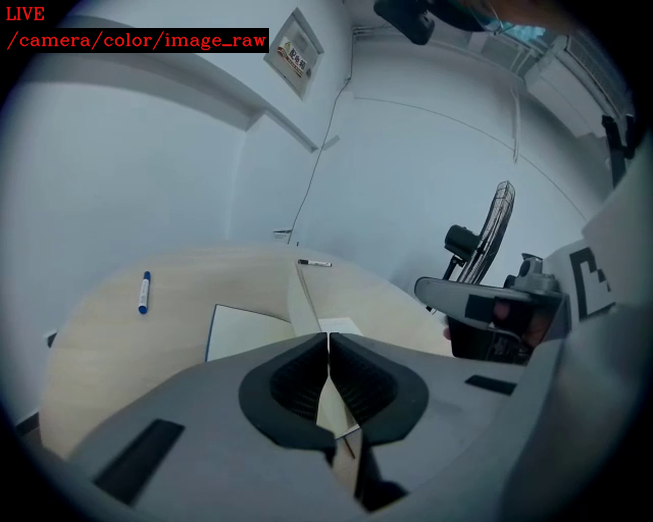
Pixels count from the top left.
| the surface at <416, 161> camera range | 1.15 m. |
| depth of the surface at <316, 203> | 1.53 m. |
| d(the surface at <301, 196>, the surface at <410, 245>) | 1.16 m. |
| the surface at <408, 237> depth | 1.35 m. |
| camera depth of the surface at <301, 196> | 1.44 m. |
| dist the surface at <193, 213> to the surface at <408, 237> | 1.65 m. |
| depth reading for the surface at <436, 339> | 0.37 m. |
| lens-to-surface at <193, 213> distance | 0.66 m. |
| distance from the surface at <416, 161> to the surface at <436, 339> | 1.46 m. |
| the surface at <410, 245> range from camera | 1.36 m. |
